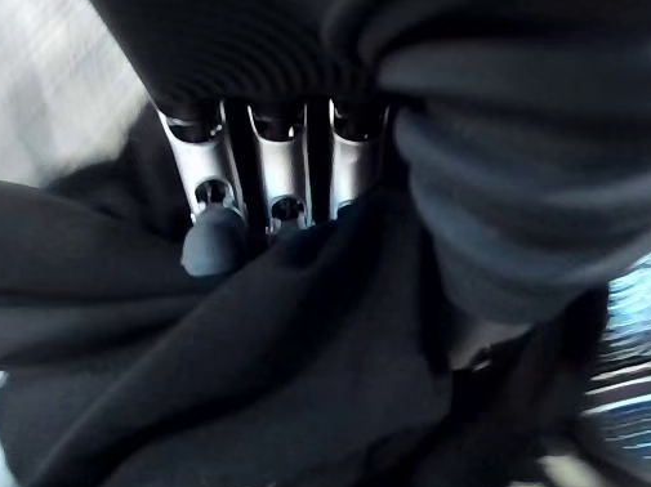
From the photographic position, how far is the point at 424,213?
0.213 ft

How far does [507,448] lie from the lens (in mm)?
103

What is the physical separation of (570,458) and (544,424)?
4.5cm

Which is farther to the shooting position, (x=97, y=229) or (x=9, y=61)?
(x=9, y=61)

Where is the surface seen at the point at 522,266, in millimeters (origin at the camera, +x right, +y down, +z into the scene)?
(30, 4, 62)

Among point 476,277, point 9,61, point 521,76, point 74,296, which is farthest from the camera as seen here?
point 9,61

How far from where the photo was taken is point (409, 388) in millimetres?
75

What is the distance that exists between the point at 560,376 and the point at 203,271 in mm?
98

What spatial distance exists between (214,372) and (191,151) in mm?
46

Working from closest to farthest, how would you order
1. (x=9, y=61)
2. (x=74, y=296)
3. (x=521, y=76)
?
1. (x=521, y=76)
2. (x=74, y=296)
3. (x=9, y=61)

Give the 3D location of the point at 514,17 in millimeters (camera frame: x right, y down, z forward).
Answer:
(19, -23, 43)

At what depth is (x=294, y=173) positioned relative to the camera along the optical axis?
0.281 ft

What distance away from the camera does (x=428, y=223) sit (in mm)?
66

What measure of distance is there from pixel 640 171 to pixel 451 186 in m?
0.022

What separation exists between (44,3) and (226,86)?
0.117 metres

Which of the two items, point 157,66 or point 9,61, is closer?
point 157,66

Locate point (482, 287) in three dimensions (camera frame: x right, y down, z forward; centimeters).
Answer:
(2.6, 0.7, 6.7)

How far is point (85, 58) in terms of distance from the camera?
147 mm

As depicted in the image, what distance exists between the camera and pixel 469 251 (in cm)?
6.3

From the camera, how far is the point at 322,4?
50 millimetres

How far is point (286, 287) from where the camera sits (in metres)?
0.076

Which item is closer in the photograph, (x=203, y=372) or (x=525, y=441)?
(x=203, y=372)
